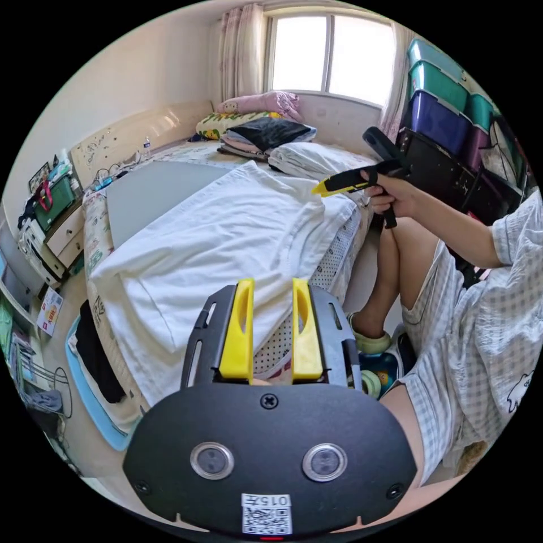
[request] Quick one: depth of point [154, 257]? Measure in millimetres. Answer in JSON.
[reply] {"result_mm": 214}
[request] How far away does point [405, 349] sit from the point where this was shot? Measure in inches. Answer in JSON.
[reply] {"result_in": 13.5}
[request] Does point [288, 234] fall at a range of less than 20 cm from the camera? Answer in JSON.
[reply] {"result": false}
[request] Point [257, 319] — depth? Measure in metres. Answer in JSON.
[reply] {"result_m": 0.186}
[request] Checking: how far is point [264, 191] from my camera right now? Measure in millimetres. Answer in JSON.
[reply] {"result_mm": 373}
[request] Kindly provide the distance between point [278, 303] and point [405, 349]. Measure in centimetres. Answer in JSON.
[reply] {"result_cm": 45.4}
